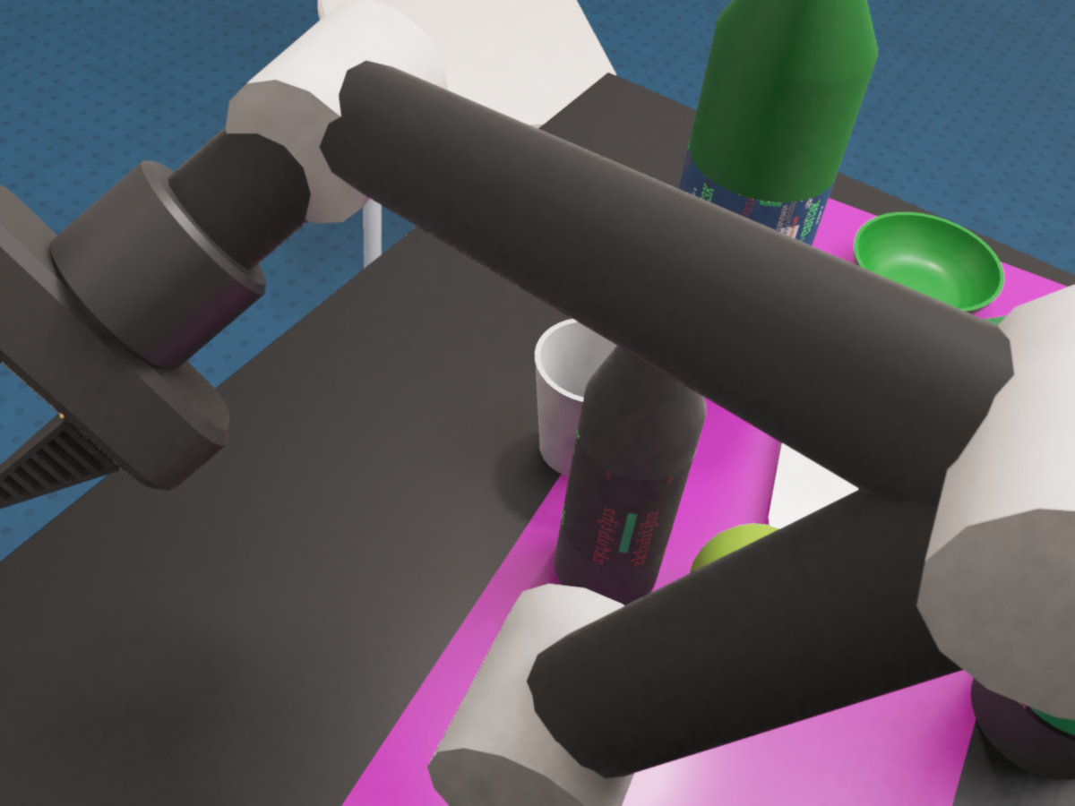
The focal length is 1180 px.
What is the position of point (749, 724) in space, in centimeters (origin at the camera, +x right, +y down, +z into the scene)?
(5.7, 8.6, 31.7)

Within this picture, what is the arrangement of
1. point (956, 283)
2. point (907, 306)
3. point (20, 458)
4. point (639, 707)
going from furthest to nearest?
point (956, 283) > point (20, 458) > point (639, 707) > point (907, 306)

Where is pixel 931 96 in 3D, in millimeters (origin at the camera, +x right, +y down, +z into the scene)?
(935, -729, 2800)

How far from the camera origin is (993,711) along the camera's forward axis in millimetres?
613

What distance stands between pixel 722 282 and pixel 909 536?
79 millimetres

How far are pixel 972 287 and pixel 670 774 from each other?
452 millimetres

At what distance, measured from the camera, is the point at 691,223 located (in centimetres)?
31.5

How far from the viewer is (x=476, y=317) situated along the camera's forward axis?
2.631ft

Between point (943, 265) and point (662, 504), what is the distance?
403 mm

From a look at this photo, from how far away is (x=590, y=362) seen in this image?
0.714 metres

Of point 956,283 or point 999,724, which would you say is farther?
point 956,283

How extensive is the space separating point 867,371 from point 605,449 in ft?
0.995

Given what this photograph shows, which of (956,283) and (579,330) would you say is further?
(956,283)

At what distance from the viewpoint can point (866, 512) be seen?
27.3 centimetres

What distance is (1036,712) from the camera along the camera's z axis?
1.914ft

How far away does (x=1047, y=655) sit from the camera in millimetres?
235

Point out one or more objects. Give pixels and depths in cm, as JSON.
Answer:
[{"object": "bowl", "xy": [931, 258], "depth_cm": 87.9}]

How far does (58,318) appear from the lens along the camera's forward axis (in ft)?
1.486
